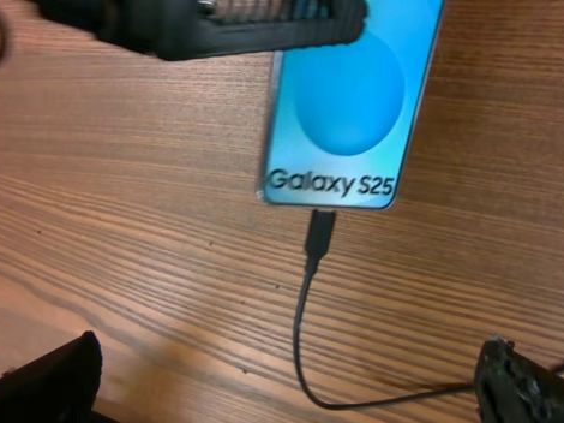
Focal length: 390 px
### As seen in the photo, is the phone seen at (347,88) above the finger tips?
Yes.

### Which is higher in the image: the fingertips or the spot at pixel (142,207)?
The spot at pixel (142,207) is higher in the image.

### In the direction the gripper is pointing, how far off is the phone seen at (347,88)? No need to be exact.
The phone seen at (347,88) is 4 inches ahead.

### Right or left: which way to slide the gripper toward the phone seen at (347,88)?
The phone seen at (347,88)? right.

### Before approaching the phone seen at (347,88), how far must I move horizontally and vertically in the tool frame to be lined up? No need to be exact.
Move 1 inch to the right and 2 inches up.

